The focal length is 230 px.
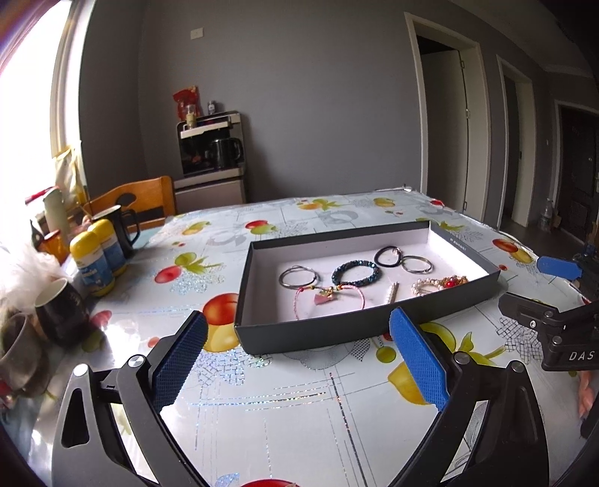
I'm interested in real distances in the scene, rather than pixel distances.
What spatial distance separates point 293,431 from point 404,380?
9.7 cm

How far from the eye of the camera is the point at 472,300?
0.665ft

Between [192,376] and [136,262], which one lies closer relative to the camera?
[192,376]

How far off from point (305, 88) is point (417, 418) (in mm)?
1561

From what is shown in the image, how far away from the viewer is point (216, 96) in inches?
44.89

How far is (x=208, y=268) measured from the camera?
349mm

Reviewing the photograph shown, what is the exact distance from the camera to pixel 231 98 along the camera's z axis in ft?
3.820

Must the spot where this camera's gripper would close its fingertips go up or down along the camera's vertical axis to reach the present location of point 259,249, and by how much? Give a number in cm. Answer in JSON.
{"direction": "up", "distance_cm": 3.3}

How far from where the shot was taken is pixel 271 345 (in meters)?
0.190

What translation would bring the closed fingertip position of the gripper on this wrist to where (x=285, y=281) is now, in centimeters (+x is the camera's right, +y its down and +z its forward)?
(-1.9, 0.9, 16.6)

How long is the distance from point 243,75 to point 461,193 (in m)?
2.301

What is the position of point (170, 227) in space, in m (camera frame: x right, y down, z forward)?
(-0.354, -0.057, 0.559)

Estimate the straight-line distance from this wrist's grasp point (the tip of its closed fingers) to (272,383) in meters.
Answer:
0.090

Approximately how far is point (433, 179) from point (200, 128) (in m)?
2.040

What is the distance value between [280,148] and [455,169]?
5.979 ft

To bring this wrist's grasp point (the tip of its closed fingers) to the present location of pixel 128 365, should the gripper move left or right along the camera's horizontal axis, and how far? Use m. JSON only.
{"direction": "left", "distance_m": 0.062}

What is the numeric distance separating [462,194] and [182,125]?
2.584m

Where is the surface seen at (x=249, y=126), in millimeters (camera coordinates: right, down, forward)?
(-308, -750, 1261)

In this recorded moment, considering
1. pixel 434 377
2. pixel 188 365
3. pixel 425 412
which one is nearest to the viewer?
pixel 434 377

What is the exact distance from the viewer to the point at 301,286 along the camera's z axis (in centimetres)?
27.7

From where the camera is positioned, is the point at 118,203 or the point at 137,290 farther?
the point at 118,203

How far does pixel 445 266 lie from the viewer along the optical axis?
0.929 ft

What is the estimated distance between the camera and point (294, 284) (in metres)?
0.289

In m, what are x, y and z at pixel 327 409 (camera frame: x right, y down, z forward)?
(0.020, 0.121, 0.142)

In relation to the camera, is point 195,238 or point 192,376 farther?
point 195,238

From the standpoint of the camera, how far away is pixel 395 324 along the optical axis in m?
0.104

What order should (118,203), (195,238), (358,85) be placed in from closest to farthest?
1. (195,238)
2. (118,203)
3. (358,85)
